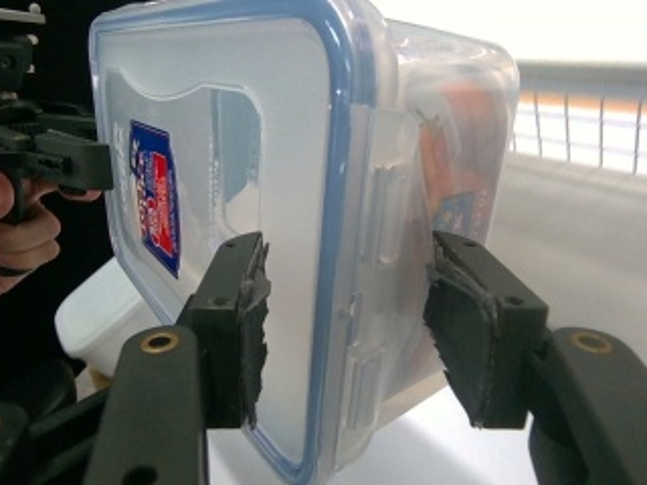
What depth does the camera see the pale shallow dish near (89, 318) at?
Options: 43.8 centimeters | 20.4 centimeters
43.8 centimeters
What margin of depth does the surface at (528, 237) have over the surface at (609, 399)?
Options: 29.0 centimeters | 16.0 centimeters
29.0 centimeters
How far off is the surface at (23, 168) from the pale shallow dish near (89, 318)?
Options: 17.7 centimeters | 26.4 centimeters
26.4 centimeters
What's the camera depth reading for the surface at (502, 308)?
Options: 10.4 centimeters | 7.2 centimeters
7.2 centimeters
Straight-line distance, the surface at (502, 308) to the surface at (227, 382)?
Options: 8.6 centimeters | 15.8 centimeters | 29.2 centimeters | 4.7 centimeters
4.7 centimeters
What depth would a depth sensor at the camera report for the surface at (67, 302)?
Options: 98.1 centimeters | 68.1 centimeters | 47.3 centimeters
47.3 centimeters
Please report the distance between the lens and the surface at (23, 168).
Options: 21.6 centimeters | 3.4 centimeters | 6.3 centimeters | 11.7 centimeters
21.6 centimeters
